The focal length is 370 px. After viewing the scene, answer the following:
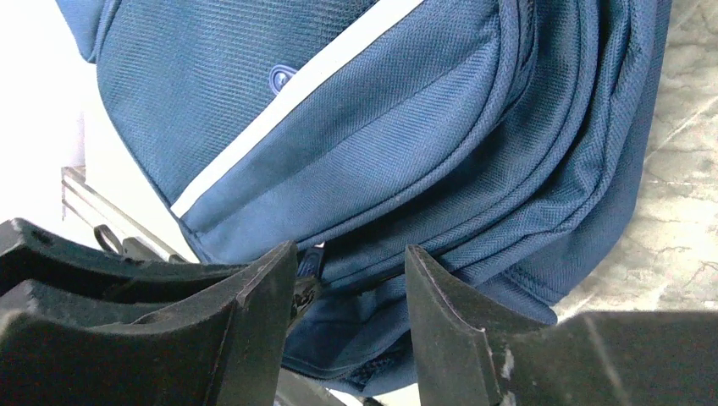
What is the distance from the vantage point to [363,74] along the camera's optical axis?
0.391ft

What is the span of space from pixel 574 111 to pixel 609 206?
0.044m

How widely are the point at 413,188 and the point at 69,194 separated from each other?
0.582 m

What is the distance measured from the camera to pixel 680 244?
0.149m

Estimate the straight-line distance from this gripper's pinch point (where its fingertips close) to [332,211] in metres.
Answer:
0.017

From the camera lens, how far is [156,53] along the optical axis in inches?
7.15

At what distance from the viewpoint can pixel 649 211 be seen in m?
0.153

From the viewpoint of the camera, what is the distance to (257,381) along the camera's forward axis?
9.3 centimetres

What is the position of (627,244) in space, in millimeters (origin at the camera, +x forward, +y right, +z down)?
(159, 115, 19)

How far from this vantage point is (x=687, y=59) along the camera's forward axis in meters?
0.140

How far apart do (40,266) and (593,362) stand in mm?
144

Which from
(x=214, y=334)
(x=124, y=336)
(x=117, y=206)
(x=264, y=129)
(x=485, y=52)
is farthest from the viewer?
(x=117, y=206)

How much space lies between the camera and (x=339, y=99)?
0.128 metres

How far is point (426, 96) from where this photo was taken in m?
0.118

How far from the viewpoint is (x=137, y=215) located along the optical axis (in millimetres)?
410

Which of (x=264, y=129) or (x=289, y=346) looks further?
(x=289, y=346)

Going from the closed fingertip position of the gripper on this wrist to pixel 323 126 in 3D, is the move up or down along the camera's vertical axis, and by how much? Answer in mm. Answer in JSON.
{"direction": "up", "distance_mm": 47}

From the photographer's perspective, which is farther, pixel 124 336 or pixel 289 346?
pixel 289 346

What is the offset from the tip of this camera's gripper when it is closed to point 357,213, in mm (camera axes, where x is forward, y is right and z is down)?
(-8, 3, -14)

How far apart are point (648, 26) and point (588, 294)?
119mm

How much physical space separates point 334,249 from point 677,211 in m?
0.148

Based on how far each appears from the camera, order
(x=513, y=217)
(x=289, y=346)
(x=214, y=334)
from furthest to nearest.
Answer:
(x=289, y=346), (x=513, y=217), (x=214, y=334)

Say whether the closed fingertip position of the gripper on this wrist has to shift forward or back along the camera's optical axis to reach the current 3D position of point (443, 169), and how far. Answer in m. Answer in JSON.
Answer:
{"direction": "back", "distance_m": 0.031}

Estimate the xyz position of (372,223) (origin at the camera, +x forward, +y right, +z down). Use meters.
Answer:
(0.164, 0.003, 0.010)

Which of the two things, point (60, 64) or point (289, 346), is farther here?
point (60, 64)

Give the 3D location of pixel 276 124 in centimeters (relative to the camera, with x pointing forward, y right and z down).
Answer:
(15.1, -3.7, -3.1)
